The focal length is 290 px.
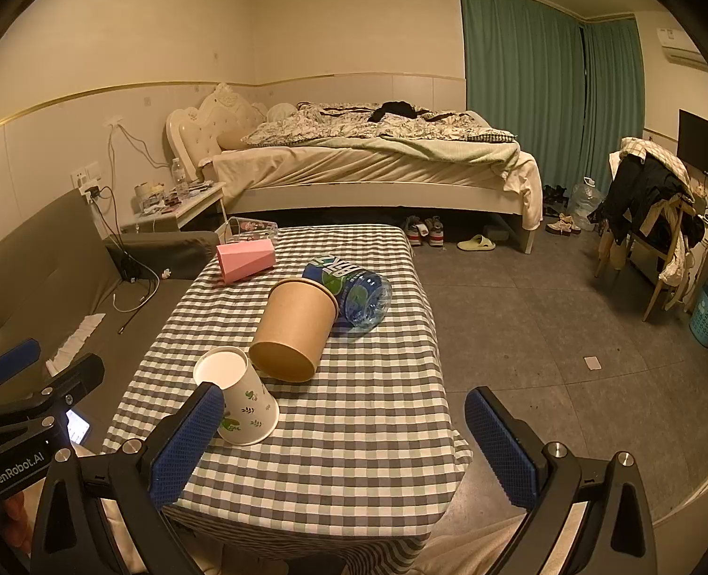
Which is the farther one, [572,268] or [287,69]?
[287,69]

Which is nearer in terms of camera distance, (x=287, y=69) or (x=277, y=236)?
(x=277, y=236)

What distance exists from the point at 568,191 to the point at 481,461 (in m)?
3.370

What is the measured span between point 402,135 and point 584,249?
5.166 ft

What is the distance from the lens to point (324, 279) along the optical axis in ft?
1.211

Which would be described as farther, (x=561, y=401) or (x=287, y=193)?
(x=287, y=193)

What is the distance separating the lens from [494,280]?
1350 millimetres

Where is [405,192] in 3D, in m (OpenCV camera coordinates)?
(0.270, -0.496, 1.435)

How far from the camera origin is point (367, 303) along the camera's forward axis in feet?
1.159

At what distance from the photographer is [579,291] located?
1.256 m

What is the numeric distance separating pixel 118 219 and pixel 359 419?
4.698 feet

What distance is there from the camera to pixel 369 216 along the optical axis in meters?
1.665

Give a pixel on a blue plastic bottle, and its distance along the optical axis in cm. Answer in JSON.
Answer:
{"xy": [353, 290], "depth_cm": 34.2}

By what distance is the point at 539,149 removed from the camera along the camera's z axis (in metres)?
2.479

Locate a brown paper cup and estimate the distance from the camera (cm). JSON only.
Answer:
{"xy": [295, 332], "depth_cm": 27.3}

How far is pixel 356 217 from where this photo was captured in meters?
1.664

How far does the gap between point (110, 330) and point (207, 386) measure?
36.11 inches

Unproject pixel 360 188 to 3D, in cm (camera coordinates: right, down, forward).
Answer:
(3.5, -51.4, 144.4)

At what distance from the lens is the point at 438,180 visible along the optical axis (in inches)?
55.10
